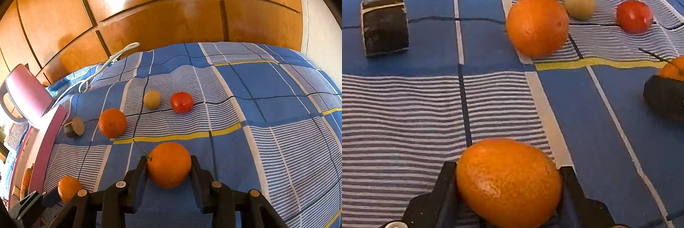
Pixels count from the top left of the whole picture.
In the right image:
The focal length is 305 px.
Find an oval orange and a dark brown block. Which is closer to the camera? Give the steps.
Oval orange: at (508, 183), depth ≈ 9.8 cm
Dark brown block: at (385, 32), depth ≈ 15.5 cm
Comparison: 9.8 < 15.5
Answer: oval orange
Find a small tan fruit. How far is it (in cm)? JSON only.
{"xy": [580, 2], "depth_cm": 22.1}
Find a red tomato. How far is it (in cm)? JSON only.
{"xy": [634, 16], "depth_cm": 21.9}
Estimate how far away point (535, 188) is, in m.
0.099
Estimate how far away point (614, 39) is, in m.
0.215
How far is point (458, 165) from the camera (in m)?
0.109
